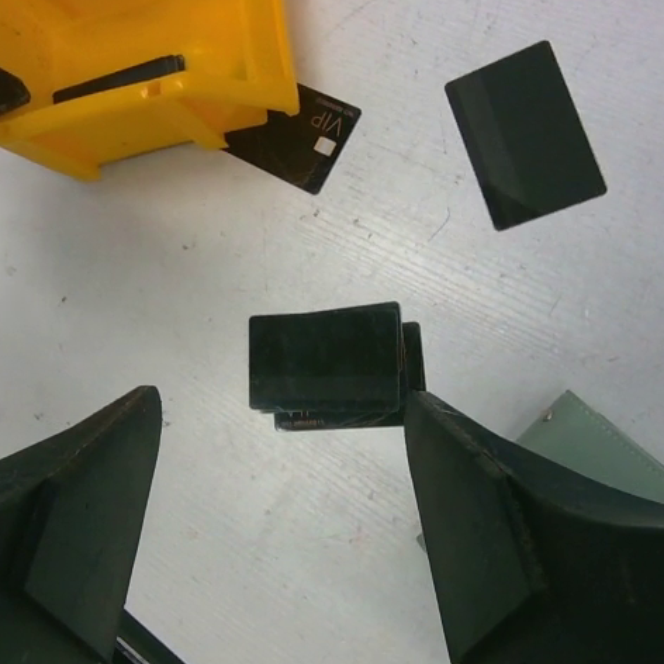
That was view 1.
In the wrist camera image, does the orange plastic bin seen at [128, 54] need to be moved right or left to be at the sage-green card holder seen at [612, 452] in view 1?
Right.
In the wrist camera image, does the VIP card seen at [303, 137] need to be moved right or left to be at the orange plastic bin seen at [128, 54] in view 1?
Left.
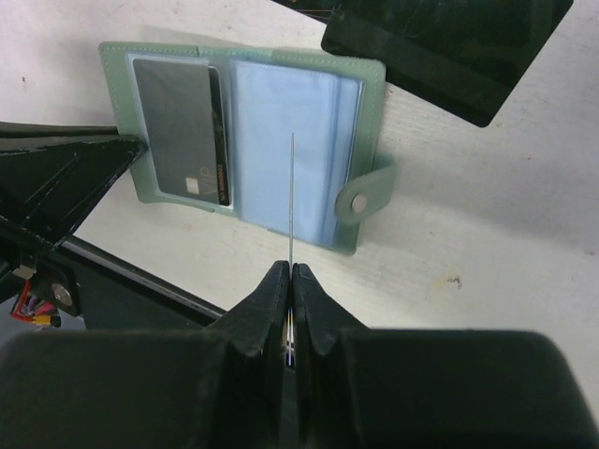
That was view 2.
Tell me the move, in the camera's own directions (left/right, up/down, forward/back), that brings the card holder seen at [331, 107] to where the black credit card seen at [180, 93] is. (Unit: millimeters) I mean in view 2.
81 millimeters left; 18 millimeters up; 30 millimeters forward.
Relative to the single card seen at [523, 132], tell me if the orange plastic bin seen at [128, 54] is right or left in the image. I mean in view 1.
Left.
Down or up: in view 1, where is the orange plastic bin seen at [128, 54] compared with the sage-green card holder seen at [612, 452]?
Up.
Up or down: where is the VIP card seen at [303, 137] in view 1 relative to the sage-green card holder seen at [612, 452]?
Up.
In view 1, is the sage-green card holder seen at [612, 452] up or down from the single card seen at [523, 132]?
Down.
